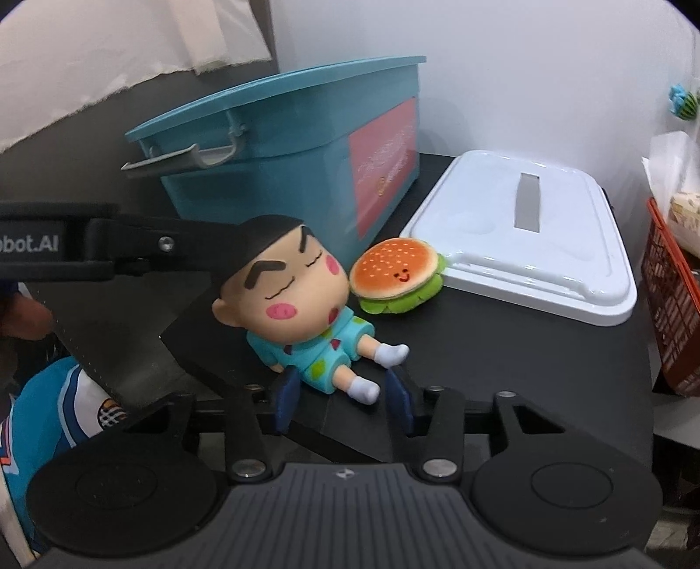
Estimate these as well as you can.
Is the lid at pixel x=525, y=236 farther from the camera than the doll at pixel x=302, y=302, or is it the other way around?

The lid.

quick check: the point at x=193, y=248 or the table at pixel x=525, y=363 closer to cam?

The point at x=193, y=248.

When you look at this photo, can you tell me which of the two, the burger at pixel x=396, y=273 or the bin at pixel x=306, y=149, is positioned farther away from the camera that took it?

The burger.

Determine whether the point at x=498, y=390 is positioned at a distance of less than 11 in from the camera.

Yes.

